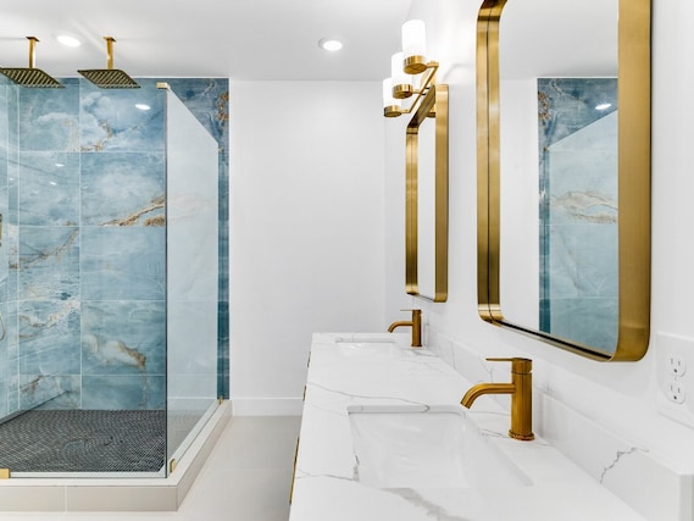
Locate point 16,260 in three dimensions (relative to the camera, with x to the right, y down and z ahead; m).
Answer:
(-1.92, 0.00, 2.73)

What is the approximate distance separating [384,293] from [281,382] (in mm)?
1016

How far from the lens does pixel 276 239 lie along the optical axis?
11.6 ft

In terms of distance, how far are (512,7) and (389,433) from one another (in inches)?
43.0

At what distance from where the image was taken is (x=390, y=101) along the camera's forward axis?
2.28m

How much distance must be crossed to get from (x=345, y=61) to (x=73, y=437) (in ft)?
9.25

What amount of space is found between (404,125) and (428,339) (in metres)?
1.32

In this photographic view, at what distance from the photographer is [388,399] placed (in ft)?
4.04

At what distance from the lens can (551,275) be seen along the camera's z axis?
3.19 feet

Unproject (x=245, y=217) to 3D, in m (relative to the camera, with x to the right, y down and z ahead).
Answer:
(-0.75, -0.32, 3.51)

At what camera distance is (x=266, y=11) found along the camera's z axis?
101 inches

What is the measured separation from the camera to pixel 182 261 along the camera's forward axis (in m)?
2.54

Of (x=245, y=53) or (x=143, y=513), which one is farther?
(x=245, y=53)

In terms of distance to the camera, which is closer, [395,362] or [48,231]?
[395,362]

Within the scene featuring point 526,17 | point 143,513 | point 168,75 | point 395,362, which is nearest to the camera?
point 526,17

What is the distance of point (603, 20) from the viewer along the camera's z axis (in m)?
0.78

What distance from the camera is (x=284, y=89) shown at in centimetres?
353

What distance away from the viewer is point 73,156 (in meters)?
3.02

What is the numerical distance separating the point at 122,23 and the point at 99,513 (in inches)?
100.0

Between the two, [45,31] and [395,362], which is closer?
[395,362]

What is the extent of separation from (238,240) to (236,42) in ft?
4.40

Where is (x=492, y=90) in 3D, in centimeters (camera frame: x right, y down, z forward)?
(39, -45, 127)

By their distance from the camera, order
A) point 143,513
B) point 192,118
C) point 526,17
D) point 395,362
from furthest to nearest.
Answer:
point 192,118 → point 143,513 → point 395,362 → point 526,17
